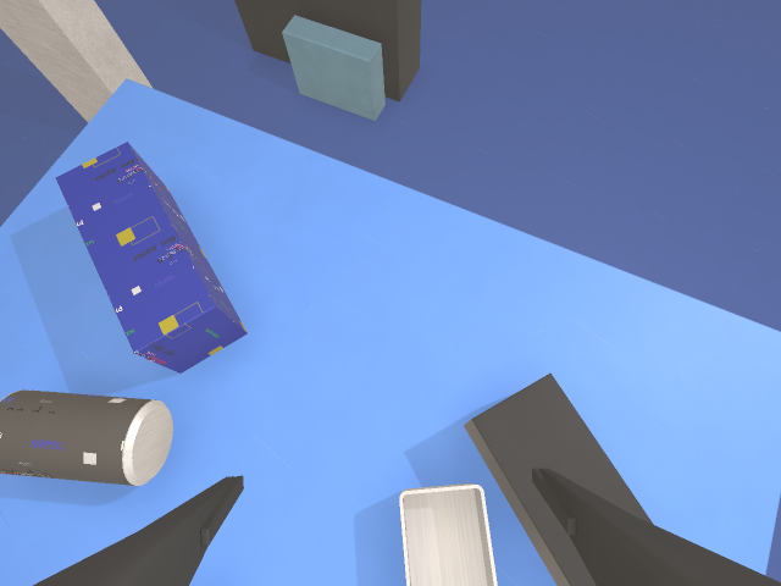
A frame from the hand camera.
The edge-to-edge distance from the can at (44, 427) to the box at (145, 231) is 0.029 m.
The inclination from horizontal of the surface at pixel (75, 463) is 37°.
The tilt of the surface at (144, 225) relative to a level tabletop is 0°.
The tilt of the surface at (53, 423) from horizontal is 13°.
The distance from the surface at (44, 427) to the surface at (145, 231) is 0.168 m.
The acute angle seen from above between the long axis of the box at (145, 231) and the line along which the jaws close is 59°.
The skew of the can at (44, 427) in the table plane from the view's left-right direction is 5°.
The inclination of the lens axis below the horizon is 69°.
